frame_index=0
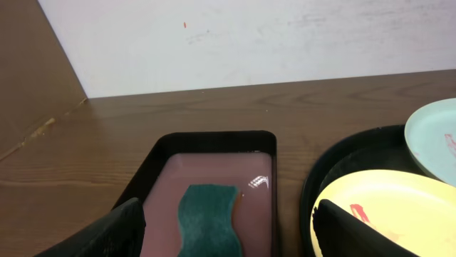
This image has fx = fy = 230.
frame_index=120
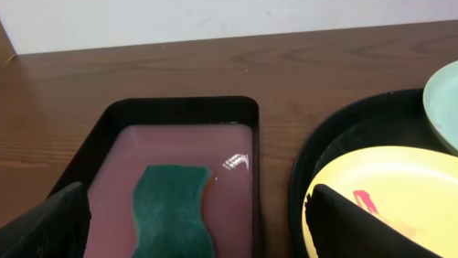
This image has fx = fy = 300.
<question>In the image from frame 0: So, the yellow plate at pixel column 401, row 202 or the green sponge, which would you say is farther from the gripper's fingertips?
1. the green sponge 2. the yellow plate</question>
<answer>2.</answer>
